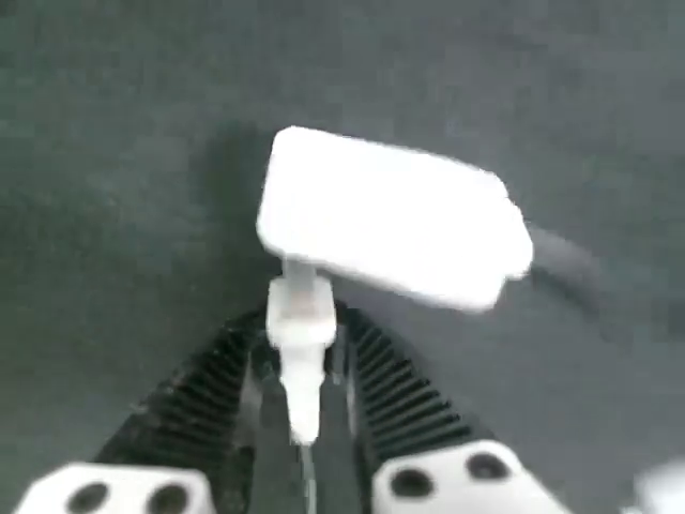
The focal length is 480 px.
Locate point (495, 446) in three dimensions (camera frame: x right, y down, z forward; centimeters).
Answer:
(2.6, 3.2, 8.1)

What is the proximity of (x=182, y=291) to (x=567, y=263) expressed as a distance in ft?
0.348

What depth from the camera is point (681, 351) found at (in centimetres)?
15.4

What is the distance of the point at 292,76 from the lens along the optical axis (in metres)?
0.107

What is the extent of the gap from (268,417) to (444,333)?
0.203 feet

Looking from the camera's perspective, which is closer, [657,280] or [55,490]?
[55,490]

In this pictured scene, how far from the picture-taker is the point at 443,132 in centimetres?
11.5

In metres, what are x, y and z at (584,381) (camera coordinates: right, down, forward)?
(0.080, 0.042, 0.157)

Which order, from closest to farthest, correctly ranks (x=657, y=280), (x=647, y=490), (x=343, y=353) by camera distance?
1. (x=343, y=353)
2. (x=657, y=280)
3. (x=647, y=490)

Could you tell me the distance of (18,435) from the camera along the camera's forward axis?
15.3cm

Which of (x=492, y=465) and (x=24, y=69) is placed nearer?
(x=492, y=465)

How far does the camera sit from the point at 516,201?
0.125m

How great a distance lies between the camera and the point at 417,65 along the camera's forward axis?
0.108m

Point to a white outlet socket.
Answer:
(392,230)

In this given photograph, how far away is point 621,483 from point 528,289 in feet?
0.344

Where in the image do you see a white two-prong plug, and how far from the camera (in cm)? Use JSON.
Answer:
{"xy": [299, 321], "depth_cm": 11.3}

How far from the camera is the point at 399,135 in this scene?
115mm

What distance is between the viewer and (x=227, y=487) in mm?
81

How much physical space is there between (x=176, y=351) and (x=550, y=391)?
118 mm
